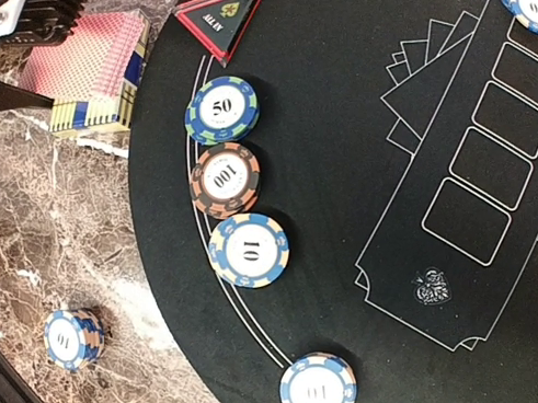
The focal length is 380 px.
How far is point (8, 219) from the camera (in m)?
0.254
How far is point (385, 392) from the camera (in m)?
0.196
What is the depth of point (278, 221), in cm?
20.9
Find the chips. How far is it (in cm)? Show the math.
Location: (248, 251)
Endpoints: (208, 250), (289, 250)
Size in the image = 289 - 208 = 81 px
Real size ≈ 4.6 cm
Distance = focal length * real size / size in the image = 380 * 4.6 / 81 = 21.6 cm
